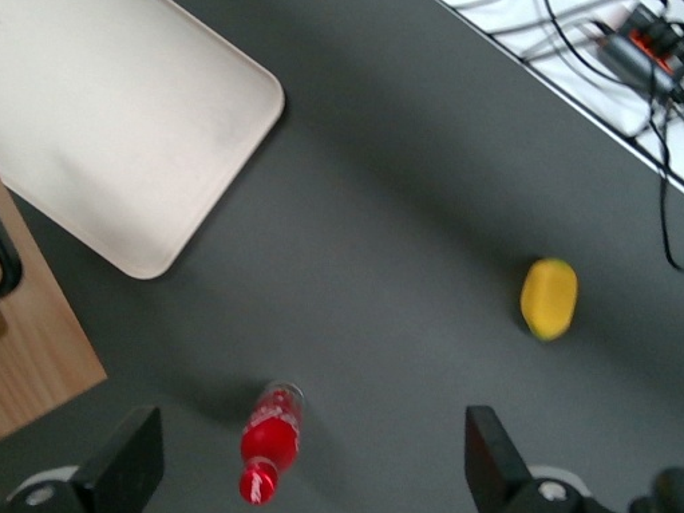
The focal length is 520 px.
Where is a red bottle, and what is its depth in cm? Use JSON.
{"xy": [271, 435], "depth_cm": 44.5}
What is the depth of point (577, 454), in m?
0.59
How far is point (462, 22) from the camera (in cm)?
57.6
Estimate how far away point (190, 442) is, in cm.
58.0
